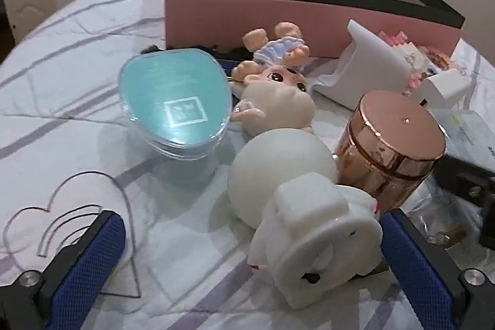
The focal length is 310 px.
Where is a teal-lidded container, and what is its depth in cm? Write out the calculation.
Position in the image: (174, 94)
Opposite edges: (126, 114), (231, 96)
Apparent size = sqrt((231 - 126)**2 + (114 - 96)**2) = 107 px
Actual size ~ 4.8 cm
Depth = focal length * actual size / apparent size = 310 * 4.8 / 107 = 13.9 cm
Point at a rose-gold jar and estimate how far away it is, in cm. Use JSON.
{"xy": [390, 146], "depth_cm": 11.0}
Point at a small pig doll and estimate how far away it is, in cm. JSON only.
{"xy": [276, 99], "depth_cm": 14.9}
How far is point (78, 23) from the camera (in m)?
0.23
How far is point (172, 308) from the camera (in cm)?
9.7
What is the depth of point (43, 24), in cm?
23.1
